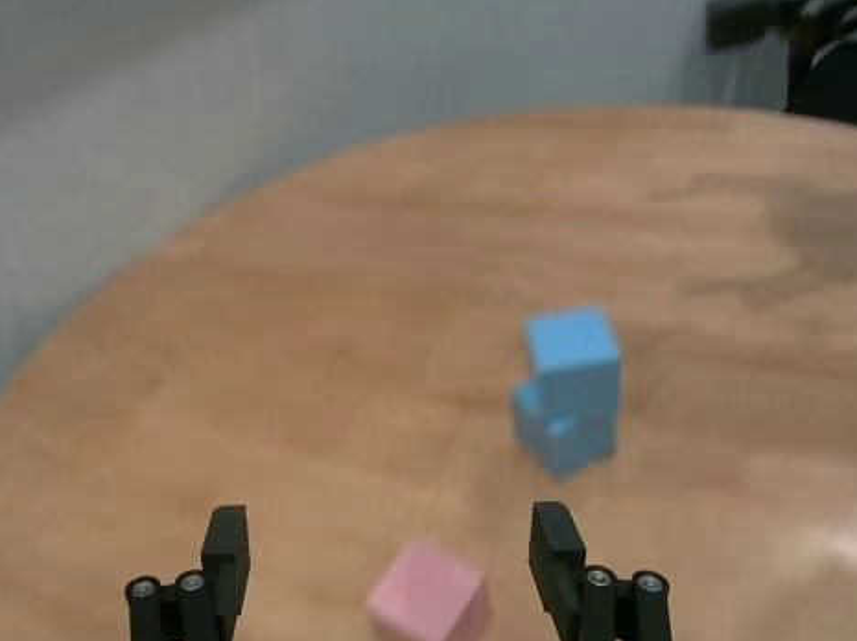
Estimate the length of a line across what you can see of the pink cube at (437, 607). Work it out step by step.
Physical span ≈ 3.9 cm
Edge pixels: (382, 575), (481, 633)
Span in the image = √((481 − 382)² + (633 − 575)²) = 115 px
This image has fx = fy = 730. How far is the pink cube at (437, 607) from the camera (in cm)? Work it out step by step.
Depth = focal length × physical span / span in the image = 730 × 3.9 / 115 = 24.8 cm
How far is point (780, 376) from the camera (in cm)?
31.1
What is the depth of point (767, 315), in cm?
33.9
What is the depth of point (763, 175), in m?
0.422
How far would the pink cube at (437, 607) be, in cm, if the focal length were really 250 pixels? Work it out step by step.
Depth = focal length × physical span / span in the image = 250 × 3.9 / 115 = 8.5 cm
